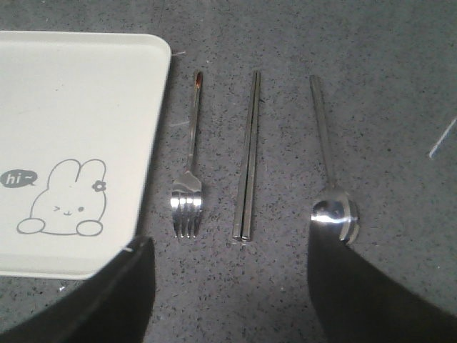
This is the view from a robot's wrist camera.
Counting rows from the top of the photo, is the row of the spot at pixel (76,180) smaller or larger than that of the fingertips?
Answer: smaller
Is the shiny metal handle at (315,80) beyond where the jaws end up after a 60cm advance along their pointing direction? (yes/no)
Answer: no
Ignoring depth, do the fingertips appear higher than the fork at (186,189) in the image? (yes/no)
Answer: no
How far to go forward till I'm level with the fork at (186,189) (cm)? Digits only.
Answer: 16.6
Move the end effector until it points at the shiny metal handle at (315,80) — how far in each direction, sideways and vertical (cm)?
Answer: 8.6 right, 2.4 up
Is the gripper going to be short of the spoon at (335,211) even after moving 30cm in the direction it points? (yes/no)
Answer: no
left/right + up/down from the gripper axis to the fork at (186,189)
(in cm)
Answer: 3.7 left, 5.2 down
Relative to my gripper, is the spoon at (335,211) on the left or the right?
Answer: right
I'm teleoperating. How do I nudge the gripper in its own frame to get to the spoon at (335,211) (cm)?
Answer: 8.3 right, 6.3 down, 15.2 forward
